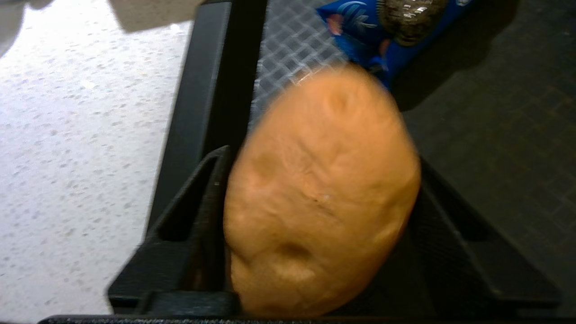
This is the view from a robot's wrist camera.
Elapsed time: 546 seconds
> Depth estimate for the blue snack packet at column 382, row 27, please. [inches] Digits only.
5.7
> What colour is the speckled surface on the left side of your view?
White or light grey
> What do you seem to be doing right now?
Picking up or placing an object
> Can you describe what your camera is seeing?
A lumpy, rounded object resembling a potato sits between black gripper fingers, with a shiny packet on a dark textured surface behind it and a speckled surface to the left.
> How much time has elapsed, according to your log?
546 seconds have elapsed.
